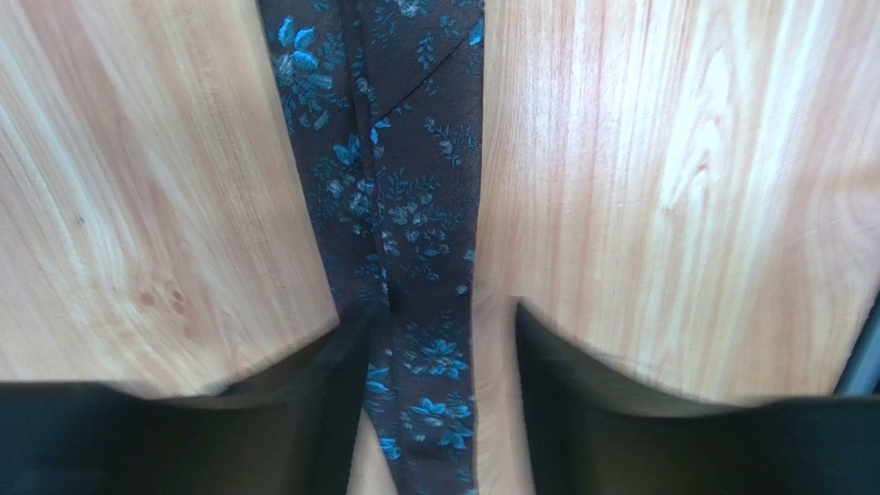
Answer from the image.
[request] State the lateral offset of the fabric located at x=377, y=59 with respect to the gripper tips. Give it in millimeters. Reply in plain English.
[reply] With respect to the gripper tips, the lateral displacement of the fabric located at x=377, y=59 is 17 millimeters to the left.
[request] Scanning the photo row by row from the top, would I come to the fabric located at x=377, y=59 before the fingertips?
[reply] Yes.
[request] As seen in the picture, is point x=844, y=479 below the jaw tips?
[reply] Yes.
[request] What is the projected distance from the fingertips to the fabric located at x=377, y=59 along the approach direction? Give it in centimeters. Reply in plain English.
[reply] The gripper's remaining advance to be level with the fabric located at x=377, y=59 is 2.9 centimeters.
